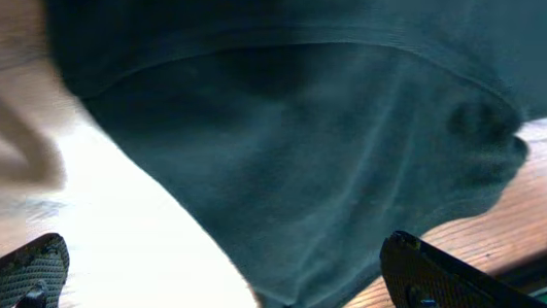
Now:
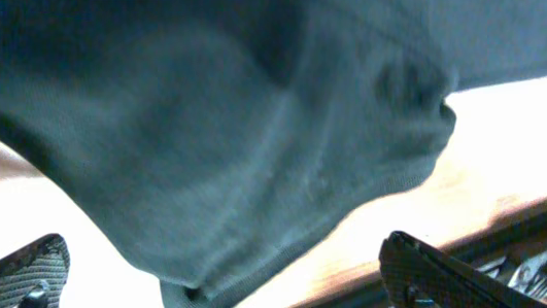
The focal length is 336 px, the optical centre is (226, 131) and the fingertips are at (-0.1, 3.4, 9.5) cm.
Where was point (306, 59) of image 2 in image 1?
[392, 102]
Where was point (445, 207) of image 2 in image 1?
[508, 230]
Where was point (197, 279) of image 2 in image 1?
[294, 298]
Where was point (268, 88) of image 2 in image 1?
[362, 128]
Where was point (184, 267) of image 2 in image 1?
[287, 287]
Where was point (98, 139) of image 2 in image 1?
[225, 178]
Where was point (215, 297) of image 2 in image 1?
out of view
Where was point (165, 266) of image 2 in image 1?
[275, 286]
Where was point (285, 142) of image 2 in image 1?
[370, 174]
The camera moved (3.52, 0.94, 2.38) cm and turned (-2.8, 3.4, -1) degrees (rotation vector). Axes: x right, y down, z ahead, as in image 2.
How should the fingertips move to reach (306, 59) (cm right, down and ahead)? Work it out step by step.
Match in image 1: (392, 102)
Lens distortion: small
With the camera's turn undone = (392, 102) rotated by (2.8, -3.4, 1) degrees = (369, 89)
Shift in x = 369 − 306 = 63 px
Pixels from centre = 369 − 226 = 143 px
Depth = (focal length × move right − pixels from centre × move ahead) / shift = (336 × 3.52 − 143 × 2.38) / 63 = (1182.72 − 340.34) / 63 = 842.38 / 63 = 13.4 cm
Right of the camera = (x − centre x) × depth / focal length = (306 − 226) × 13.4 / 336 = 3.2 cm
Down from the camera = (y − centre y) × depth / focal length = (59 − 131) × 13.4 / 336 = -2.9 cm
From the fingertips = (right, down, depth) − fingertips = (3.2, -2.9, 13.4) − (-0.1, 3.4, 9.5) = (3.3, -6.3, 3.9) cm
Between the fingers? no
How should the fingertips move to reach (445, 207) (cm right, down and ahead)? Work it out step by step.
Match in image 1: (508, 230)
Lens distortion: small
With the camera's turn undone = (508, 230) rotated by (2.8, -3.4, 1) degrees = (471, 213)
Shift in x = 471 − 445 = 26 px
Pixels from centre = 471 − 226 = 245 px
Depth = (focal length × move right − pixels from centre × move ahead) / shift = (336 × 3.52 − 245 × 2.38) / 26 = (1182.72 − 583.1) / 26 = 599.62 / 26 = 23.1 cm
Right of the camera ≈ 15.3 cm
Down from the camera ≈ 5.3 cm
From the fingertips = (right, down, depth) − fingertips = (15.3, 5.3, 23.1) − (-0.1, 3.4, 9.5) = (15.4, 1.9, 13.6) cm
Between the fingers? no
